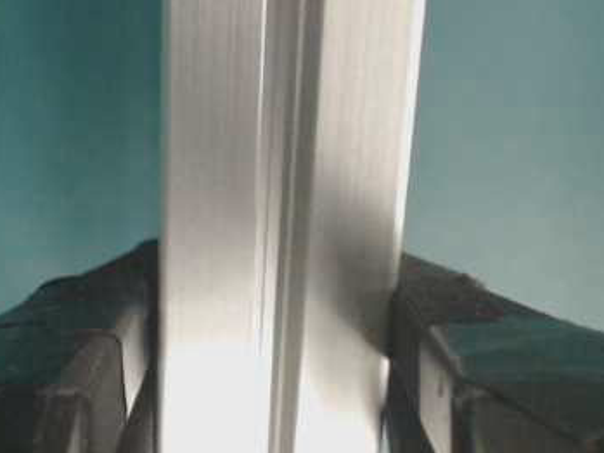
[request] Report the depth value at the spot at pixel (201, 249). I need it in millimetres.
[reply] 137 millimetres
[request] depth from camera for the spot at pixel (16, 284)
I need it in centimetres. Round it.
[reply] 27 centimetres
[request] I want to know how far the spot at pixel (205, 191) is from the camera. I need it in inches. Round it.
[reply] 5 inches
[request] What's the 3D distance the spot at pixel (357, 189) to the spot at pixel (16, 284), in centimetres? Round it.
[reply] 15 centimetres
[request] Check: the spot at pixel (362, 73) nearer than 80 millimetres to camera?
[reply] no
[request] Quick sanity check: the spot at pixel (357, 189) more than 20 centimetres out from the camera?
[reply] no
